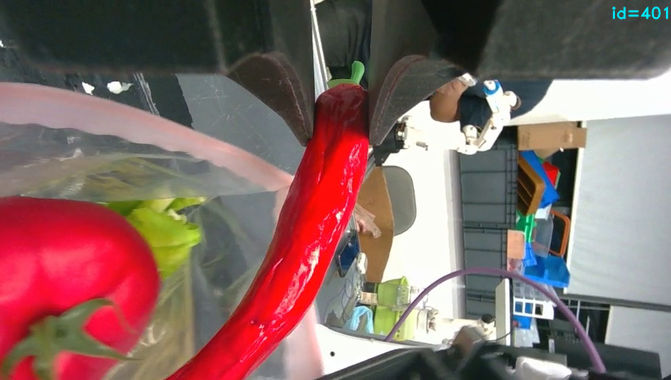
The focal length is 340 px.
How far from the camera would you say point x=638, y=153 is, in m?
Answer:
2.16
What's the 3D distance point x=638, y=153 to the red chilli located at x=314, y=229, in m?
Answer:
2.83
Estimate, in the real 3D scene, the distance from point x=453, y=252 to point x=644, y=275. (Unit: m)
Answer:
1.32
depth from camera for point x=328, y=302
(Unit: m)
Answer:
0.85
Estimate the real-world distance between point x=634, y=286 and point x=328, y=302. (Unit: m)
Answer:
2.75
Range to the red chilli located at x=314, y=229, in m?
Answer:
0.11
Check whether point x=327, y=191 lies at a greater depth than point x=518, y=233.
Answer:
No.
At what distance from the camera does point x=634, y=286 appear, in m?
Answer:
2.46
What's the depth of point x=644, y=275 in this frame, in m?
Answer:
2.41
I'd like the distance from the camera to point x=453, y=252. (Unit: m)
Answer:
2.59
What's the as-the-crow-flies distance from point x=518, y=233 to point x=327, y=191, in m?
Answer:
2.57
